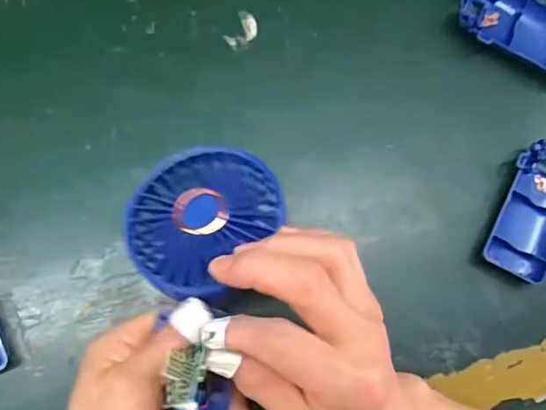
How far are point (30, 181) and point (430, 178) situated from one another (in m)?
0.259

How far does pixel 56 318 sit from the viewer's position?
1.102 ft

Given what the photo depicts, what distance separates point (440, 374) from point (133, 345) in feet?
0.658

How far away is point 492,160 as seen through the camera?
15.50 inches

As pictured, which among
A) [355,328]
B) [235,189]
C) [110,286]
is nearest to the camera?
[355,328]

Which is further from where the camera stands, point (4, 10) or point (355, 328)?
point (4, 10)

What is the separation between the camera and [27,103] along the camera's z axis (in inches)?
14.17

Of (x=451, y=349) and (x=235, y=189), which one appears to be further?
(x=451, y=349)

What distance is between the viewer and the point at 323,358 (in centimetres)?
23.1

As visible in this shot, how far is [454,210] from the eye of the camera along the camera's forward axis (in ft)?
1.253

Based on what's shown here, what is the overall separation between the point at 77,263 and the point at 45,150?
0.074m

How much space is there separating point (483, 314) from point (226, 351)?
21.0cm

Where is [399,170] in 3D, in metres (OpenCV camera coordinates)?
(0.084, -0.022, 0.379)

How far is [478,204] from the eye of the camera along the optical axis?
38.6 cm

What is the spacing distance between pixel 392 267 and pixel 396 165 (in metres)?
0.068

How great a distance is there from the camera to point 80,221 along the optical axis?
0.354 meters

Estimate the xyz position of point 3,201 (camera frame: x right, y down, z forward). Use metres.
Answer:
(-0.166, -0.002, 0.347)

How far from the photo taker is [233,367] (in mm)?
246

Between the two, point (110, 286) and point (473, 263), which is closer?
point (110, 286)

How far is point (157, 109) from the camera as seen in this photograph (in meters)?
0.370

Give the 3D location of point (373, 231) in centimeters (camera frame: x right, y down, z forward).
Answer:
(6.6, 1.8, 36.7)

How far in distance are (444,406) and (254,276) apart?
0.139m

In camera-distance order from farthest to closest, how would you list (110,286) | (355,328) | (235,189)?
1. (110,286)
2. (235,189)
3. (355,328)
